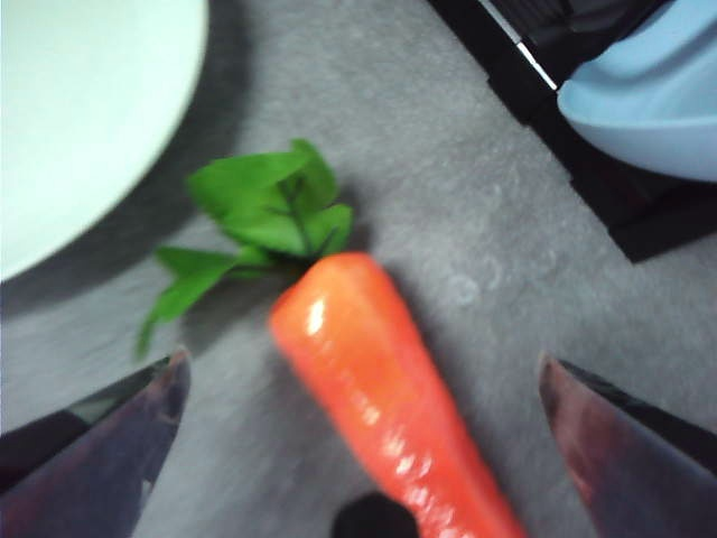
> i need the depth for the carrot at pixel <375, 392>
I need it in centimetres.
about 14.4 cm
